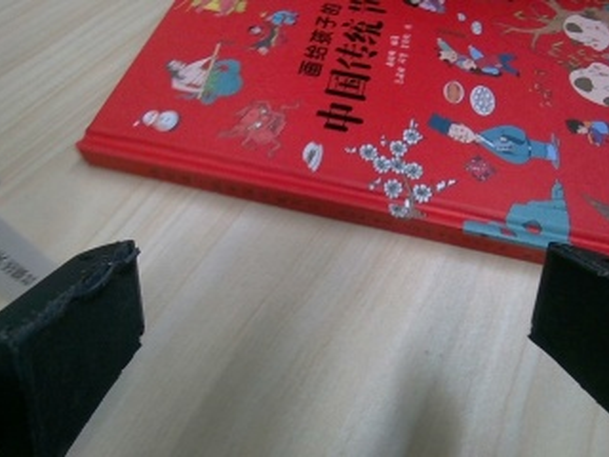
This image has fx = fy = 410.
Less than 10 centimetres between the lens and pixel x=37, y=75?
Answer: no
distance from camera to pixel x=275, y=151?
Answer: Its depth is about 15.2 centimetres.
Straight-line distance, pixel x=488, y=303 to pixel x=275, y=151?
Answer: Estimated: 9.1 centimetres.
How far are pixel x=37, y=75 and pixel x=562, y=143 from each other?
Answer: Around 22.3 centimetres.
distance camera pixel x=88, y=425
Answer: Pixel x=88, y=425 sits about 11.3 centimetres away.
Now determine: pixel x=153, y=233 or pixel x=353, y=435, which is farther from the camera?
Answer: Pixel x=153, y=233, it's more distant.
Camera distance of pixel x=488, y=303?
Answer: I'd say 13.7 centimetres.
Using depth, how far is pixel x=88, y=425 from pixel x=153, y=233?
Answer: Straight line: 6.2 centimetres.
